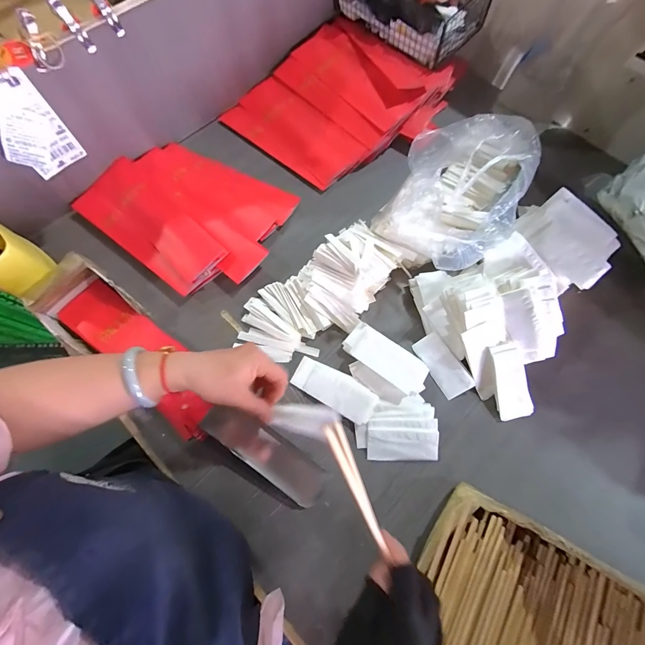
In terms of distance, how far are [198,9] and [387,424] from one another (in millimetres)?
696

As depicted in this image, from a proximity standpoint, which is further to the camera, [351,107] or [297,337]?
[351,107]

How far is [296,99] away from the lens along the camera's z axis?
24.22 inches

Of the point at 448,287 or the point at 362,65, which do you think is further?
the point at 362,65

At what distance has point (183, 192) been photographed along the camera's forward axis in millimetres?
542

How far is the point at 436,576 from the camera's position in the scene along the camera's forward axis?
1.155 feet

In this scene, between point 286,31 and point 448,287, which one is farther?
point 286,31

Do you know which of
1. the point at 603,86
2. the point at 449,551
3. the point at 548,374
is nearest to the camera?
the point at 449,551

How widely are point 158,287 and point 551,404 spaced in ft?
2.080

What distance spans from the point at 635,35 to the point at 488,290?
484 mm

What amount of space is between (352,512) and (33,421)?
36.9 centimetres

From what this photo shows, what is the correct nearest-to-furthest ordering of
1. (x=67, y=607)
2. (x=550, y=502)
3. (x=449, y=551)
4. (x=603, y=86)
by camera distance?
(x=67, y=607)
(x=449, y=551)
(x=550, y=502)
(x=603, y=86)

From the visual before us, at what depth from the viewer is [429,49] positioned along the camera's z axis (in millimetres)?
571

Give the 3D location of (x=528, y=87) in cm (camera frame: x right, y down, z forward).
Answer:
(39.9, -45.5, 59.8)

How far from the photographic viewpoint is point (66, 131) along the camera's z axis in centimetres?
47.2

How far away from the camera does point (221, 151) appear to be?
1.997 ft

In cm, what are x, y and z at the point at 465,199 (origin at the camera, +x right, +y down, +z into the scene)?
(24.6, -21.1, 53.3)

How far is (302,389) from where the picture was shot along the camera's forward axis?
45.7cm

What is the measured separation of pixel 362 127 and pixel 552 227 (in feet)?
1.225

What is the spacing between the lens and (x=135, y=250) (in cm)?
51.2

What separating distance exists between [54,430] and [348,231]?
0.436m

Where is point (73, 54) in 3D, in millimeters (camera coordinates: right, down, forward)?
(-339, -365, 422)

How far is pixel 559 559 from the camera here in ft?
1.209
